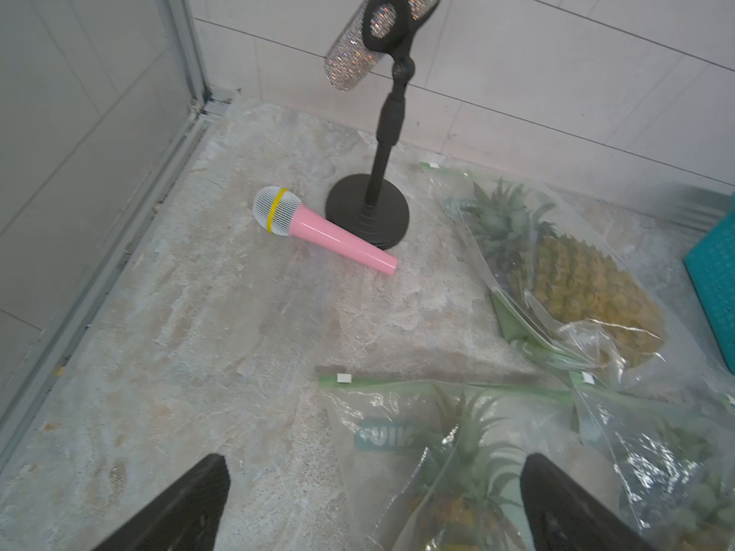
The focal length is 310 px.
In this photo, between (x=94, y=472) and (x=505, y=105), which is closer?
(x=94, y=472)

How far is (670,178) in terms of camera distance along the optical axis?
0.491 metres

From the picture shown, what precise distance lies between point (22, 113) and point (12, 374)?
0.215m

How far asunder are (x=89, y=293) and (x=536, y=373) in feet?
1.611

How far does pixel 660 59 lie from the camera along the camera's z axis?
385 millimetres

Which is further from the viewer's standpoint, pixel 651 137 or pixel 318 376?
pixel 651 137

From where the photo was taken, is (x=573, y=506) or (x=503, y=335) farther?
(x=503, y=335)

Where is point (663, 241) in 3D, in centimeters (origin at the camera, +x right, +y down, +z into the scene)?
(49.0, -5.2, 49.7)

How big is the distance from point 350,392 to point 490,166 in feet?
1.423

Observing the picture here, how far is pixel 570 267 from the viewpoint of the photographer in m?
0.309

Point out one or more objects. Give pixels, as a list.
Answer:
- green zip strips (442, 389)

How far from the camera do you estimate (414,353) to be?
33.2 cm

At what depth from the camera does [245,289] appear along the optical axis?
33.2 centimetres

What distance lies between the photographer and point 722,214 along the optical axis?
1.709 feet

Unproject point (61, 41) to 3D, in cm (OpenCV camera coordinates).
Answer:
(-26.9, -19.4, 28.8)

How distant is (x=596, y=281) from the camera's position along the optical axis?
295mm

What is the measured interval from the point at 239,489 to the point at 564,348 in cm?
30.2

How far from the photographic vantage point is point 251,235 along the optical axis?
0.366 m
